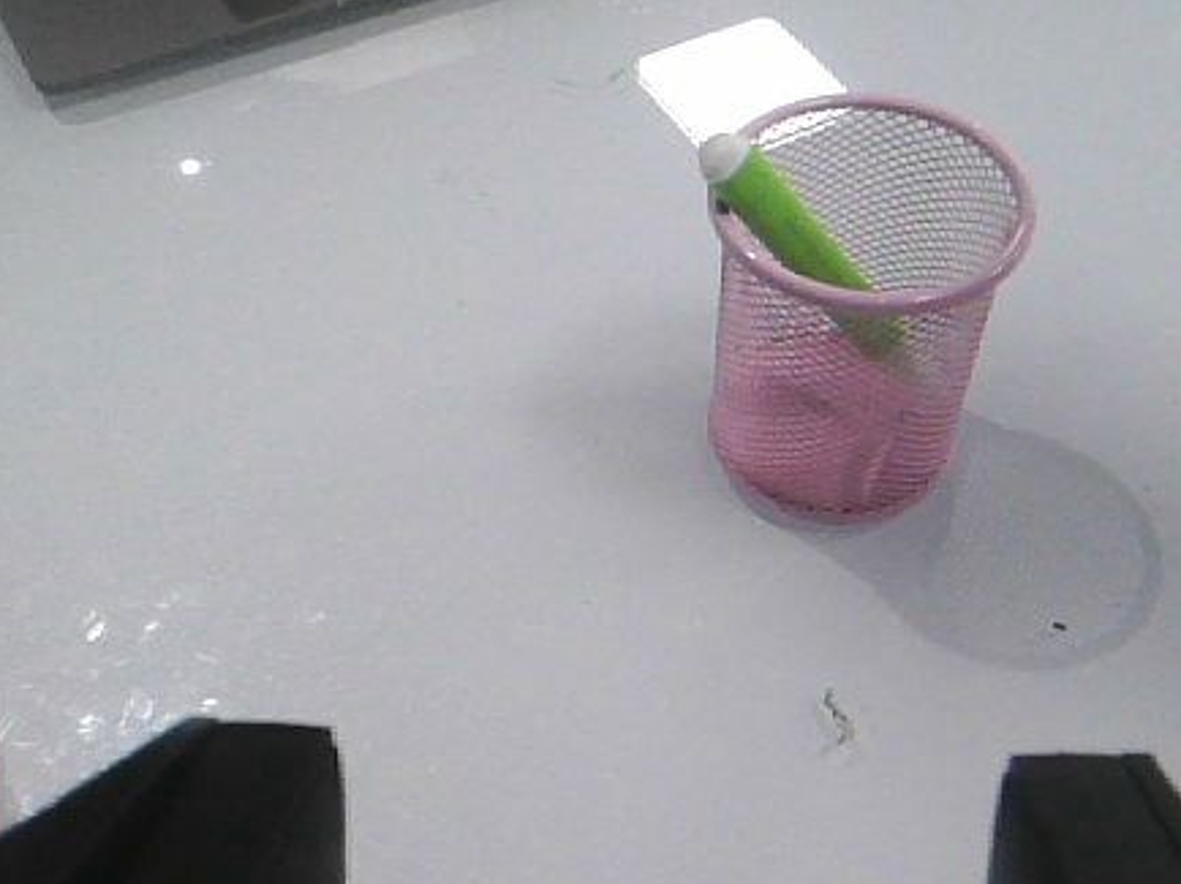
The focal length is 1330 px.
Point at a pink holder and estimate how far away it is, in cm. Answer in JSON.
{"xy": [839, 379], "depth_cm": 36.8}
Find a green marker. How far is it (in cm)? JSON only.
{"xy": [744, 175], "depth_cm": 34.5}
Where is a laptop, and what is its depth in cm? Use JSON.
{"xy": [96, 4], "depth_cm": 56.2}
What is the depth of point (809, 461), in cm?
40.0
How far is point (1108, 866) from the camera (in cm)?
9.3
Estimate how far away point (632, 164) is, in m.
0.523
